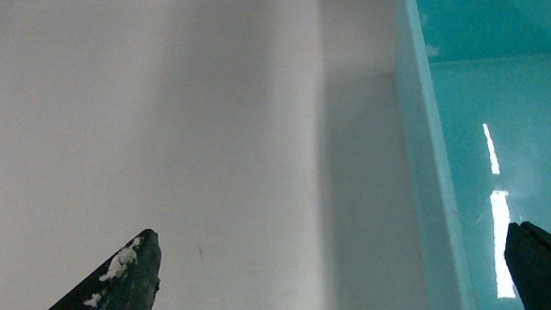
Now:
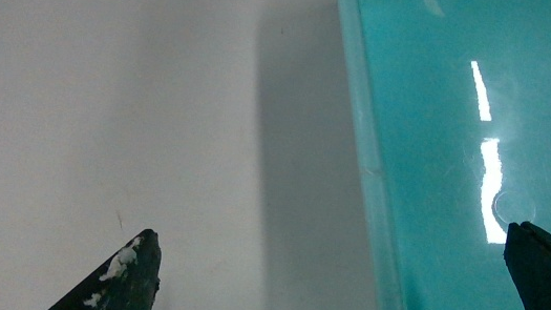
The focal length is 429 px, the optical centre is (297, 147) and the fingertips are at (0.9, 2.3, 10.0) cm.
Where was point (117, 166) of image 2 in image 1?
[197, 205]
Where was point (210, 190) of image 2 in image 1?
[279, 229]
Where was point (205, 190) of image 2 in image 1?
[274, 229]
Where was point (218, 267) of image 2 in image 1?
[288, 296]
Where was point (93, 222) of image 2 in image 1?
[178, 253]
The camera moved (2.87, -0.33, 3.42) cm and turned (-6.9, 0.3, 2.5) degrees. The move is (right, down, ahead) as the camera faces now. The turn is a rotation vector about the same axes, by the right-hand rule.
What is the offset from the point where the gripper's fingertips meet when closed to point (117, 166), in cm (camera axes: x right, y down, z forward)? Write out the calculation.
Same point in image 1: (197, 205)
Lens distortion: small
Corrected for the turn = (197, 205) rotated by (6.9, -0.3, -2.5) degrees = (197, 157)
Disparity in x = 197 − 117 = 80 px
Pixels from centre = 197 − 297 = -100 px
Depth = (focal length × move right − pixels from centre × move ahead) / disparity = (429 × 2.87 − (-100) × 3.42) / 80 = (1231.23 − (-342)) / 80 = 1573.23 / 80 = 19.7 cm
Right of the camera = (x − centre x) × depth / focal length = (117 − 297) × 19.7 / 429 = -8.3 cm
Down from the camera = (y − centre y) × depth / focal length = (166 − 147) × 19.7 / 429 = 0.9 cm
Offset = (right, down, depth) − fingertips = (-8.3, 0.9, 19.7) − (0.9, 2.3, 10.0) = (-9.2, -1.4, 9.7) cm
Is that point where the fingertips would close? no
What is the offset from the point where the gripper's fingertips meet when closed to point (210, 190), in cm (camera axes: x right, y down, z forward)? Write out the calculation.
Same point in image 1: (279, 229)
Lens distortion: small
Corrected for the turn = (279, 229) rotated by (6.9, -0.3, -2.5) degrees = (279, 177)
Disparity in x = 279 − 210 = 69 px
Pixels from centre = 279 − 297 = -18 px
Depth = (focal length × move right − pixels from centre × move ahead) / disparity = (429 × 2.87 − (-18) × 3.42) / 69 = (1231.23 − (-61.56)) / 69 = 1292.79 / 69 = 18.7 cm
Right of the camera = (x − centre x) × depth / focal length = (210 − 297) × 18.7 / 429 = -3.8 cm
Down from the camera = (y − centre y) × depth / focal length = (190 − 147) × 18.7 / 429 = 1.9 cm
Offset = (right, down, depth) − fingertips = (-3.8, 1.9, 18.7) − (0.9, 2.3, 10.0) = (-4.7, -0.4, 8.7) cm
Is that point where the fingertips would close? no
